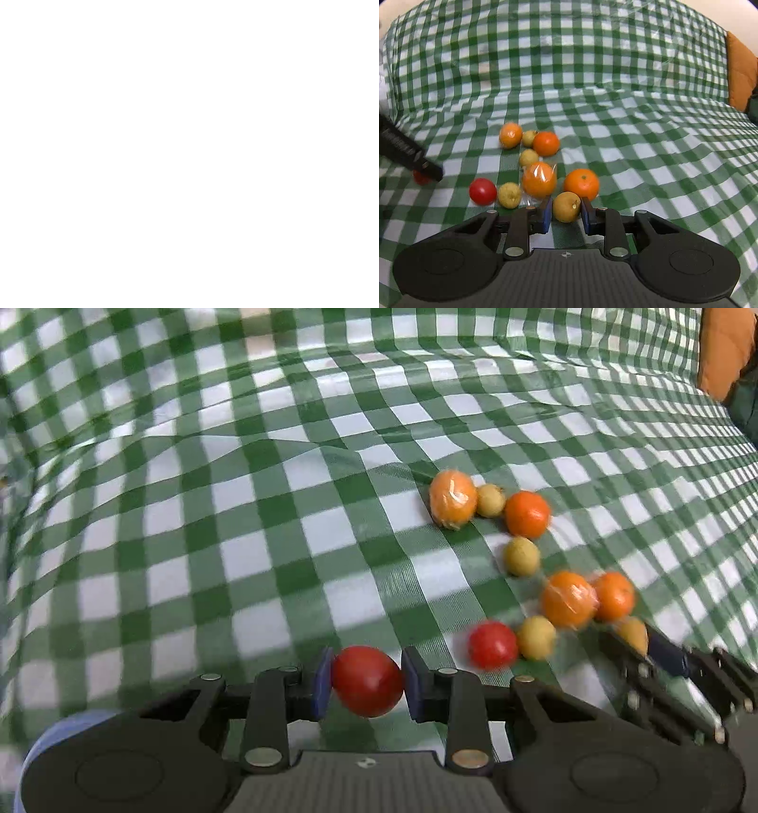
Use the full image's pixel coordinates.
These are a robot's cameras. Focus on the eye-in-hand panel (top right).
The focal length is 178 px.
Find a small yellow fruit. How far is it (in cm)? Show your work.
Position in the image: (566, 205)
Edges: (565, 223), (567, 192)
Apparent span = √((567 - 565)² + (223 - 192)²) = 31 px
Actual span ≈ 2.5 cm
Depth = focal length × actual span / apparent span = 178 × 2.5 / 31 = 14.4 cm
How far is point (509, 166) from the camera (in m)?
0.23
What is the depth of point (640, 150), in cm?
26.4
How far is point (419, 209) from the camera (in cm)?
15.5
